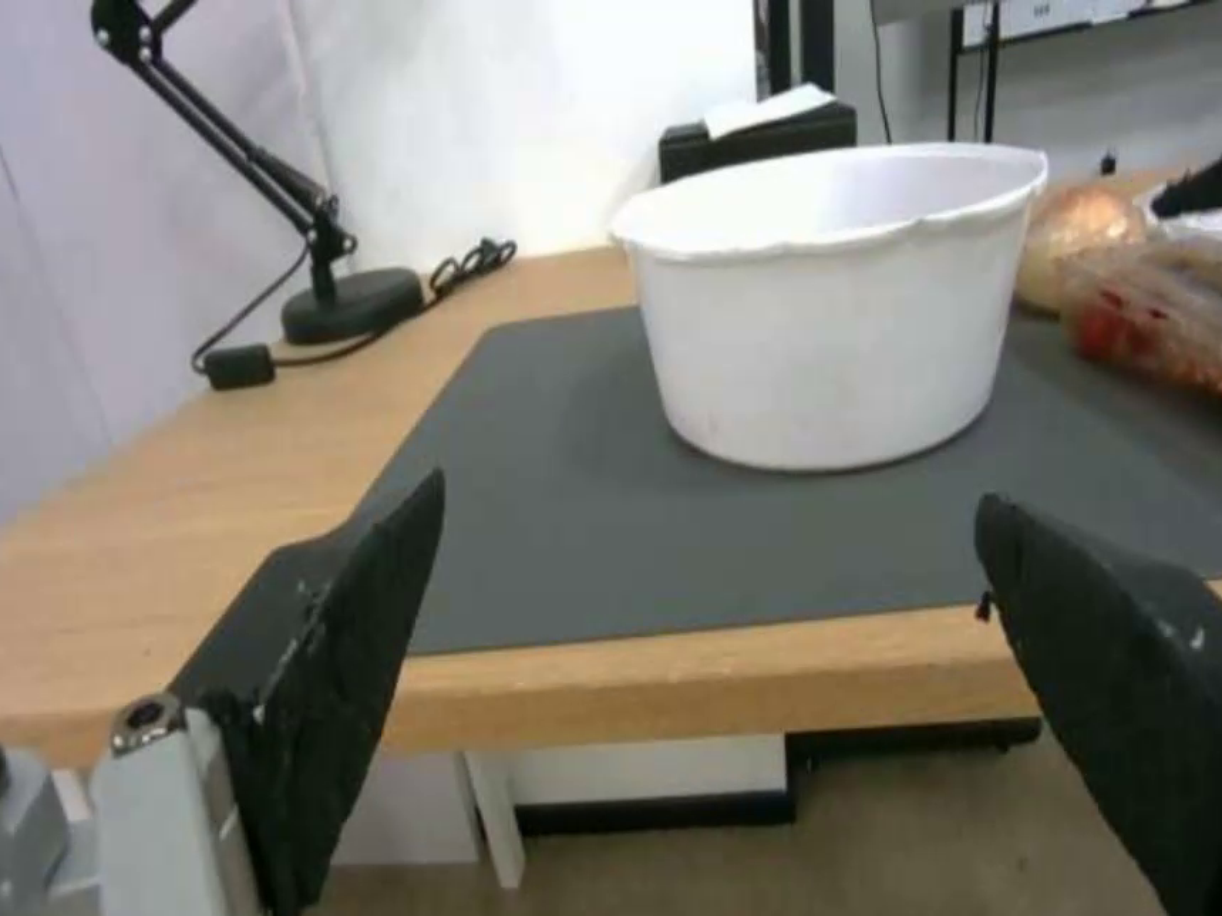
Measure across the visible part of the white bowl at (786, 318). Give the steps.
Physical size ≈ 18.4 cm
Opposite edges: (649, 341), (1014, 280)
Size in pixels = √((1014 - 649)² + (341 - 280)²) = 370 px
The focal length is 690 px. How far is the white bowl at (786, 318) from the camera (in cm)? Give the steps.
Depth = focal length · physical size / size in pixels = 690 · 18.4 / 370 = 34.3 cm
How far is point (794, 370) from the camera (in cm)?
33.6
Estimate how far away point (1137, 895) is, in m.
1.04
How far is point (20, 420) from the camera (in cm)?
100.8
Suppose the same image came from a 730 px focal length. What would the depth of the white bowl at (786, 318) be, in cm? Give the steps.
Depth = focal length · physical size / size in pixels = 730 · 18.4 / 370 = 36.3 cm
